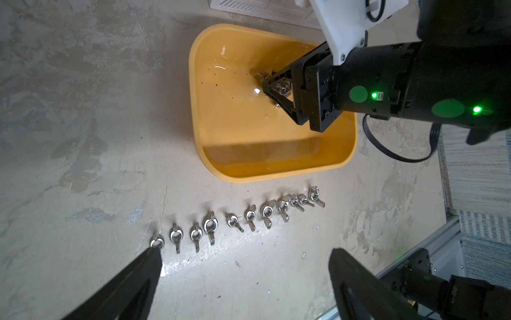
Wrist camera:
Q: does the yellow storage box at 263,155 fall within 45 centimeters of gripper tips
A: yes
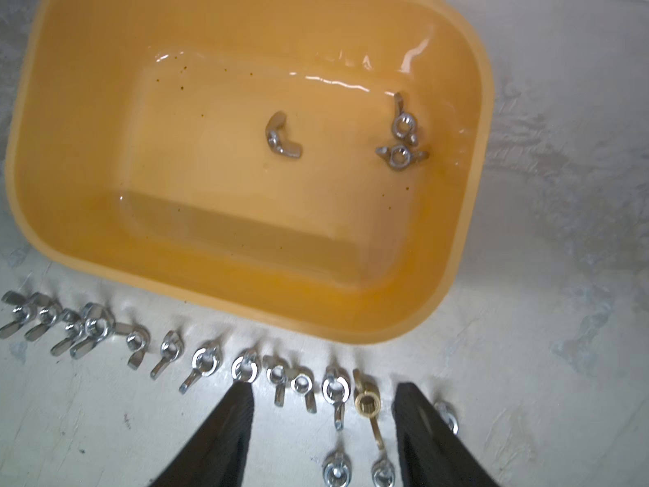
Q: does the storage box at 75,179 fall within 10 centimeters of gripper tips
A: no
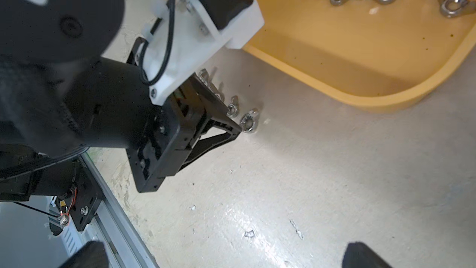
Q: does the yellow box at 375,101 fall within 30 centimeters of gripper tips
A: yes
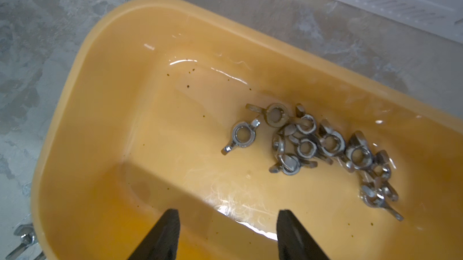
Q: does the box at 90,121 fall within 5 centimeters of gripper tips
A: no
